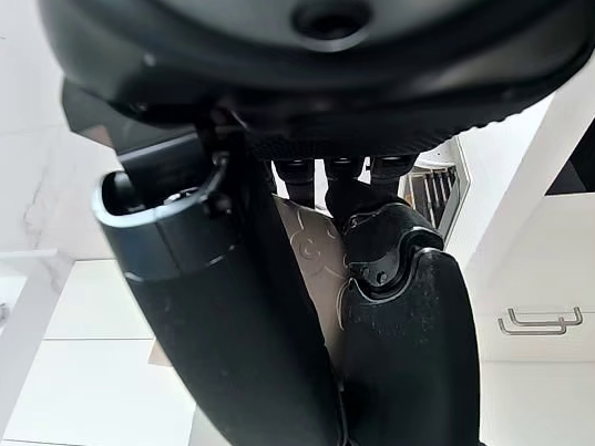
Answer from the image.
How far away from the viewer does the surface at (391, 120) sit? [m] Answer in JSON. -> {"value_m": 0.054}
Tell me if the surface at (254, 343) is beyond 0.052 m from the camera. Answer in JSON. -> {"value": true}
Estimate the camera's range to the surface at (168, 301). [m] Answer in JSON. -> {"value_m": 0.060}
